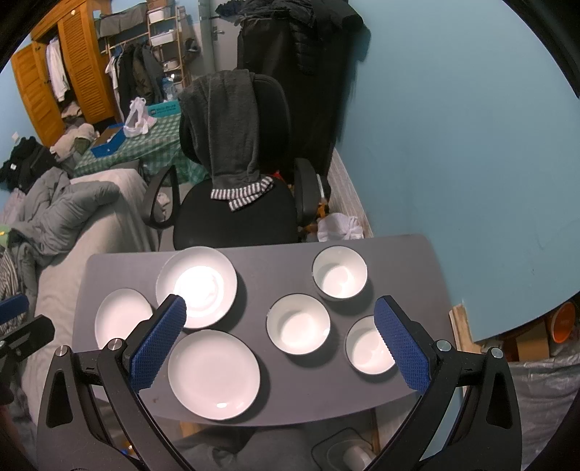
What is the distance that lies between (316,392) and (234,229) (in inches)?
23.29

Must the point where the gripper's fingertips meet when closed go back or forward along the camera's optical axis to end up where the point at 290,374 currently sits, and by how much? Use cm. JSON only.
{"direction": "forward", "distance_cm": 22.3}

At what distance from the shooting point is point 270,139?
2.571 ft

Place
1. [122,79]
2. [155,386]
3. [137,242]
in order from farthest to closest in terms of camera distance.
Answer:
[122,79] > [137,242] > [155,386]

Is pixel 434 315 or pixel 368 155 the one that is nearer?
pixel 434 315

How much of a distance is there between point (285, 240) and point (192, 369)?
0.515 m

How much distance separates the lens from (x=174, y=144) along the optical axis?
1.296 metres

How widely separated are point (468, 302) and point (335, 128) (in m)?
1.018

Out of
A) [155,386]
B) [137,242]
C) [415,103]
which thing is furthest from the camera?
[137,242]

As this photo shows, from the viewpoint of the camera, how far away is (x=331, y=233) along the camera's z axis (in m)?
0.929

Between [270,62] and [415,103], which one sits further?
[270,62]

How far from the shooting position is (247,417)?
30.1 cm

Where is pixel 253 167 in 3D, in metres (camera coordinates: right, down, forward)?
(-0.114, -0.275, 0.859)

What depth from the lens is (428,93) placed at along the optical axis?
39.2 centimetres

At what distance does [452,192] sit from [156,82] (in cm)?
212.1

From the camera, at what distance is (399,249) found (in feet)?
1.638

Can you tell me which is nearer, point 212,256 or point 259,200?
point 212,256

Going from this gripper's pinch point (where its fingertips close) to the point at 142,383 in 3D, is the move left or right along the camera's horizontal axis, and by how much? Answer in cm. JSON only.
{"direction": "left", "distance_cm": 5.3}

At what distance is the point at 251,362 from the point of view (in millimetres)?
342

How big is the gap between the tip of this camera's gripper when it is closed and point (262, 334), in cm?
30.5

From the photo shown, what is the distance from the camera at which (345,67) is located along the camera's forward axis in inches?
30.47

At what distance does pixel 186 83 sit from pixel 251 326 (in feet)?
7.277

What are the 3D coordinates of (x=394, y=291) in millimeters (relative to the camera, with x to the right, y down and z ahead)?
(251, 124, 441)

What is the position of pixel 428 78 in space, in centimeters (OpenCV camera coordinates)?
(37.3, -40.2, 36.7)

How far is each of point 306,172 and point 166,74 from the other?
1.856 meters

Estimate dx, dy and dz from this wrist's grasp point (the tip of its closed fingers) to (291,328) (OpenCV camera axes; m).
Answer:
(0.018, 0.137, 0.267)

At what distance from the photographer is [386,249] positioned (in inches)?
19.62
